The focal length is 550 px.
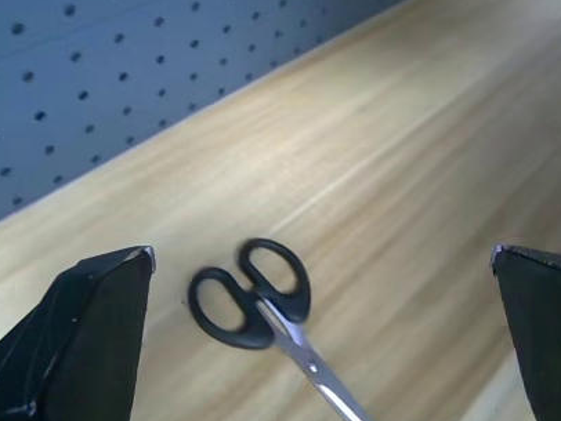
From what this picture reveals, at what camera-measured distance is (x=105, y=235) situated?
30.3 centimetres

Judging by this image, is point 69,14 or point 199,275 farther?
point 199,275

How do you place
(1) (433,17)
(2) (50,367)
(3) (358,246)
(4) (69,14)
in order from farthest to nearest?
(1) (433,17)
(3) (358,246)
(4) (69,14)
(2) (50,367)

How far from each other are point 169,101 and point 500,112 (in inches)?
9.51

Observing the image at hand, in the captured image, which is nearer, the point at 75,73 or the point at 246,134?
the point at 75,73

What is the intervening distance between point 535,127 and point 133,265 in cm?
37.9

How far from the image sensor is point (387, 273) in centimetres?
31.5

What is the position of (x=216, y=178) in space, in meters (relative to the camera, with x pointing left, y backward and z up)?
(0.039, -0.334, 0.019)

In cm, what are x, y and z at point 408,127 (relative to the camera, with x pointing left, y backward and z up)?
(-8.8, -38.2, 5.8)

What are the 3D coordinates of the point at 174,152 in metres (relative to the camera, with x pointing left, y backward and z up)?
(0.066, -0.340, 0.036)

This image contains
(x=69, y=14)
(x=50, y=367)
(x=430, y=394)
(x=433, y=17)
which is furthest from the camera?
(x=433, y=17)

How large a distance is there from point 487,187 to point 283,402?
0.20 meters

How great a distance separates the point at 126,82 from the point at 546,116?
0.31 m

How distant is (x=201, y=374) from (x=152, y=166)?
13.1cm

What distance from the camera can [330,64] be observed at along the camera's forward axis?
408 millimetres

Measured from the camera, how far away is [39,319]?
0.07 metres

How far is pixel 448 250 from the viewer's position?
330mm

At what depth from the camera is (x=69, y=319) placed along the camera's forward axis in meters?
0.07

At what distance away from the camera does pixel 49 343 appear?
69mm

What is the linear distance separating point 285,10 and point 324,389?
23.6cm

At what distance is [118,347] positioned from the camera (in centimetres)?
8.6

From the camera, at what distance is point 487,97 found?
0.41 m

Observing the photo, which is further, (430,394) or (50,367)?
(430,394)
